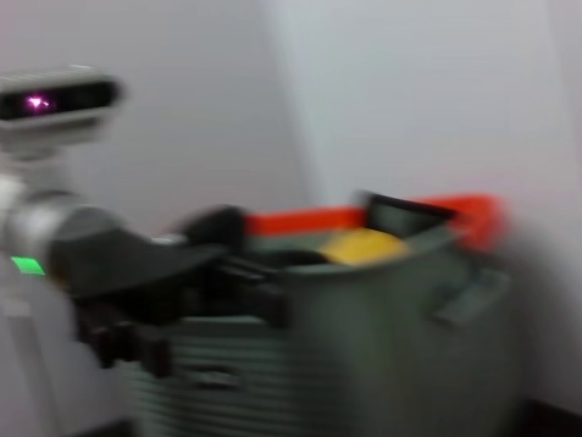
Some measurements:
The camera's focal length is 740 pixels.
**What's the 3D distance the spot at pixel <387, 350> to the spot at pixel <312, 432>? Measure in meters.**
Roughly 0.100 m

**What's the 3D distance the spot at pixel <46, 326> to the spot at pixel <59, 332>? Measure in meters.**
Roughly 0.015 m

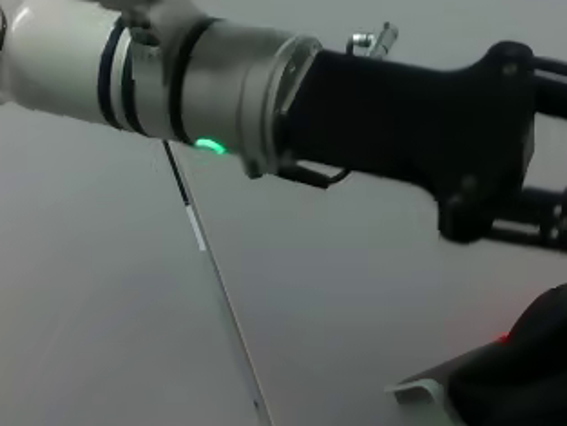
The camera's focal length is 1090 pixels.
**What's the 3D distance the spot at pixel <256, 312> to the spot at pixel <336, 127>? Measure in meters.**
Roughly 0.345 m

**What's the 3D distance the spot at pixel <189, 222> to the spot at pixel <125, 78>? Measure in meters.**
Roughly 0.308 m

